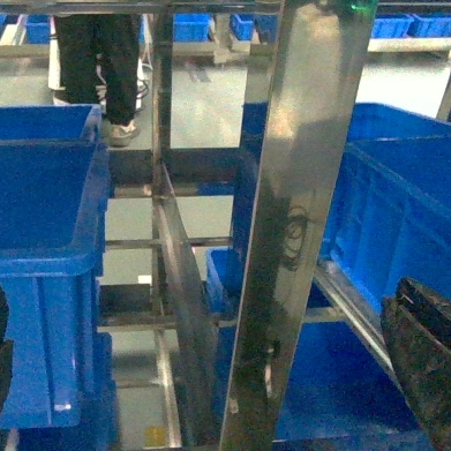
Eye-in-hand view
[request] How far should I advance the hand so its fingertips are level with the crate @ x=430, y=203 in centimeters? Leave out the unit.
[reply] 29.1
[request] What's the sideways correction so the jaws line up with the crate @ x=430, y=203 in centimeters? Leave out the unit. Count left as positive.
[reply] -24.8
